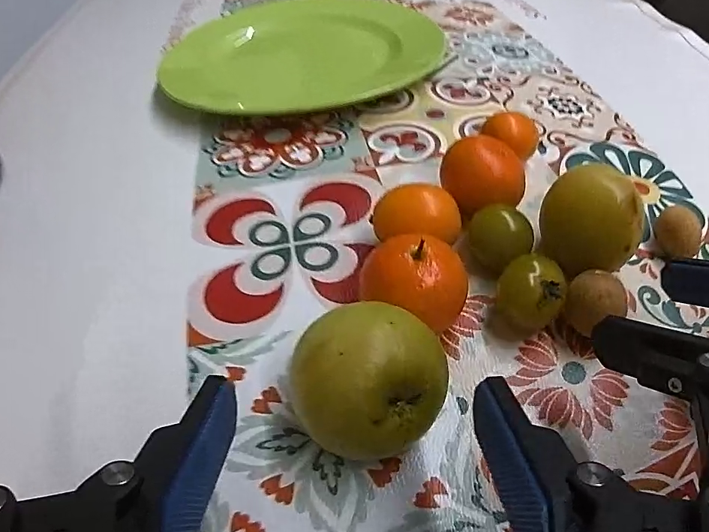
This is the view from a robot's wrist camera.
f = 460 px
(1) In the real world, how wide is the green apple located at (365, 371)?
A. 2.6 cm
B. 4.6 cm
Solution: B. 4.6 cm
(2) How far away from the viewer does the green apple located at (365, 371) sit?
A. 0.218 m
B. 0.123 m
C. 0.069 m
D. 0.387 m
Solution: B. 0.123 m
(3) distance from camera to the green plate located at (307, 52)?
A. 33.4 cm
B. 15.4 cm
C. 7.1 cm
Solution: A. 33.4 cm
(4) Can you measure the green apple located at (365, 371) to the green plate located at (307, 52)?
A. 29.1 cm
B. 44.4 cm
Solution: A. 29.1 cm
